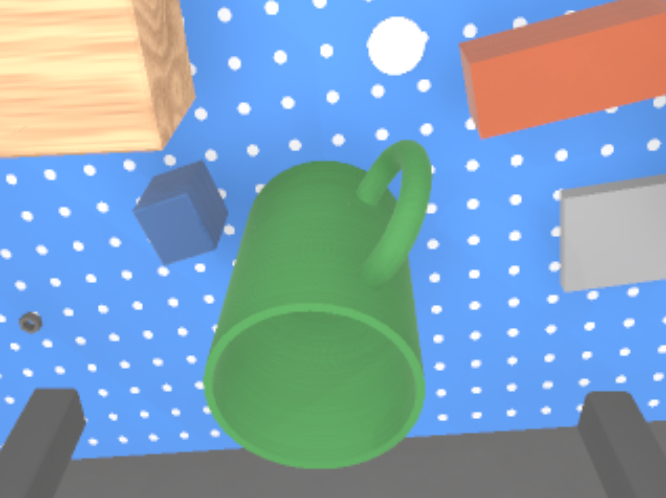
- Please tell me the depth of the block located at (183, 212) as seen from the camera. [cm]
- approx. 26.6 cm
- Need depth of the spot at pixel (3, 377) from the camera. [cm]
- approx. 36.2 cm
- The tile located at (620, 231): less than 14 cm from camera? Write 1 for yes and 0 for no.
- 0
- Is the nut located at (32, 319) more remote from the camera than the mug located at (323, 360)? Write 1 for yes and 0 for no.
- 1
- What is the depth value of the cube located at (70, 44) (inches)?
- approx. 8.3 in
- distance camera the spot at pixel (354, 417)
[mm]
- approx. 249 mm
